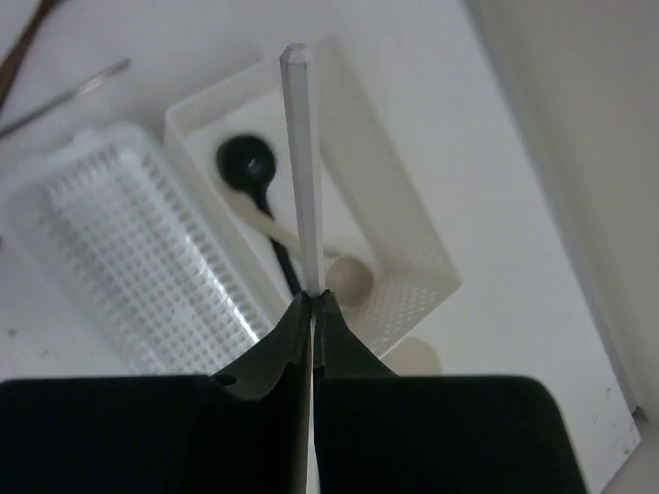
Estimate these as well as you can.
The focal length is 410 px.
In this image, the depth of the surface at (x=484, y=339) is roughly 0.442m.
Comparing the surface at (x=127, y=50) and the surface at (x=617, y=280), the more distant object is the surface at (x=617, y=280).
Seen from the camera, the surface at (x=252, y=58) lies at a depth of 0.331m.
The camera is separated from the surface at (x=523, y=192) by 0.458m.
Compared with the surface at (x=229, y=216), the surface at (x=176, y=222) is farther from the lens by 0.074m.
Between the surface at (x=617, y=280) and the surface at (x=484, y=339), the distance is 0.198m.
